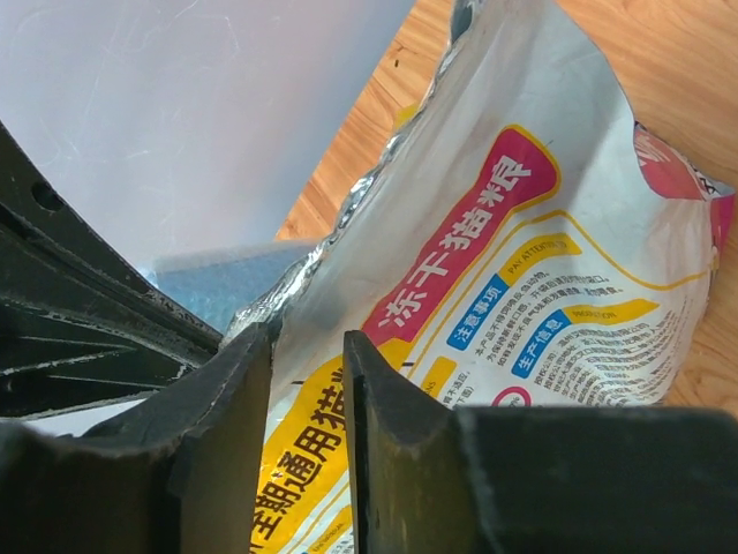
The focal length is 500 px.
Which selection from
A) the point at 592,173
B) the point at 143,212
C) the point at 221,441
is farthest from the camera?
the point at 143,212

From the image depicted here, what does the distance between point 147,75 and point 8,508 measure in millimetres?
492

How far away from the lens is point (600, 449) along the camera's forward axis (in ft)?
0.112

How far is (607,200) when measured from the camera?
0.506 ft

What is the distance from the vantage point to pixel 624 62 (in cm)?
35.4

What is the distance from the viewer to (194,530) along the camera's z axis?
66 millimetres

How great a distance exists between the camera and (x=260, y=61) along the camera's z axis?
490 mm

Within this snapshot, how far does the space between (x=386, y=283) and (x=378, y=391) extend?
0.071 meters

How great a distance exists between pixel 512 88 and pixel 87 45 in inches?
16.34

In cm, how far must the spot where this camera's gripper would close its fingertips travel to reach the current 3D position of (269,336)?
1.2

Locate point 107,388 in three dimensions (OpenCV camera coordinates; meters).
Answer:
(-0.085, 0.036, 0.153)

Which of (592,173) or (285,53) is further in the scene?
(285,53)

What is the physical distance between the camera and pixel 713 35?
321mm

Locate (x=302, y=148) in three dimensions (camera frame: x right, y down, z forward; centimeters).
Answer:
(-7.9, -15.2, 58.0)

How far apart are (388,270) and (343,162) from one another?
40.1cm

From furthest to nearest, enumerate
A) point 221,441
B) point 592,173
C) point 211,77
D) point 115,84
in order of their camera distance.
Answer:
point 211,77, point 115,84, point 592,173, point 221,441

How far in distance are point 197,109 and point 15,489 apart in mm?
513

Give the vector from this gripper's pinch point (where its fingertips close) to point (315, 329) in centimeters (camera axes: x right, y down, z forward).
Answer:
(0.2, -0.1, 0.5)

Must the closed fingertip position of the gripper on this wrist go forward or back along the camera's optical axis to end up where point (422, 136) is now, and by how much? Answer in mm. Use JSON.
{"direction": "back", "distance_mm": 25}

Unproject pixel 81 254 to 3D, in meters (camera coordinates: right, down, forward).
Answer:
(-0.079, -0.006, 0.128)

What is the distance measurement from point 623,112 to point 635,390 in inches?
5.35

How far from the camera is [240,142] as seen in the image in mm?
537

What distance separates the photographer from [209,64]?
0.466m

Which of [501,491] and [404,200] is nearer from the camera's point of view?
[501,491]

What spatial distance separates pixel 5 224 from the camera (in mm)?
117

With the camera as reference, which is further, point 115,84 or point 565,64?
point 115,84

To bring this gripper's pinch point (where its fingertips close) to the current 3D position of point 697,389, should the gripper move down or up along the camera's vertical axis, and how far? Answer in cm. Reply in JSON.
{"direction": "down", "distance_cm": 4.8}
